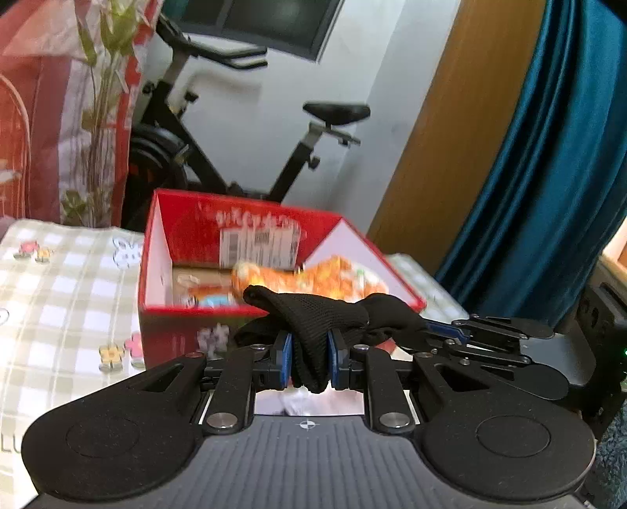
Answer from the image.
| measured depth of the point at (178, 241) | 40.4 cm |
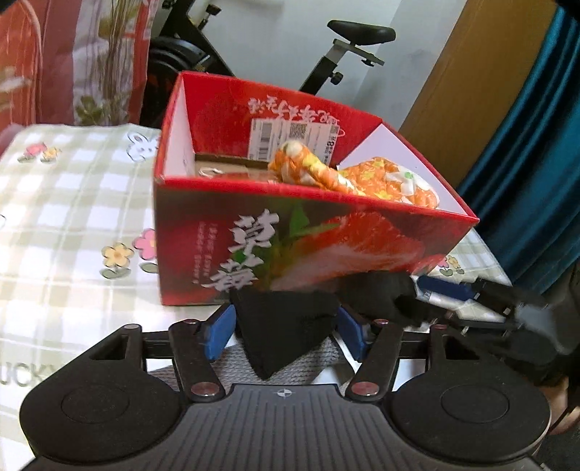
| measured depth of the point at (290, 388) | 6.1 cm |
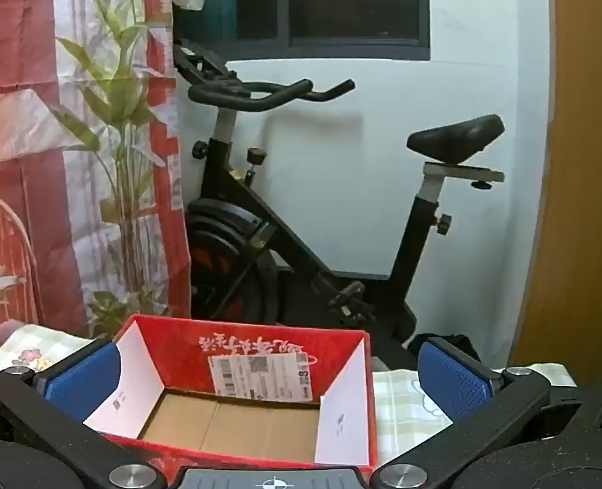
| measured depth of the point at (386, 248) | 149.4 cm |
